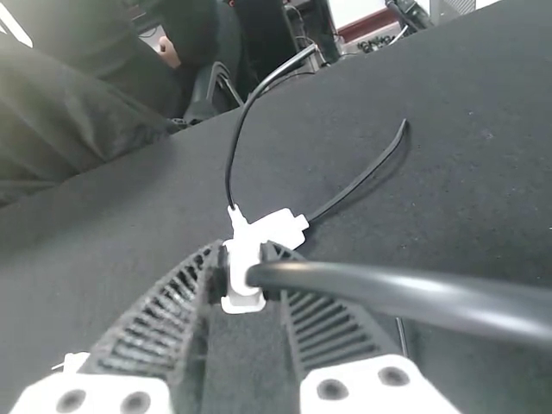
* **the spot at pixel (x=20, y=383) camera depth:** 0.325 m
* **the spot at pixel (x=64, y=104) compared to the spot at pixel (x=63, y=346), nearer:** The spot at pixel (x=63, y=346)
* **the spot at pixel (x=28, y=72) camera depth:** 0.375 m
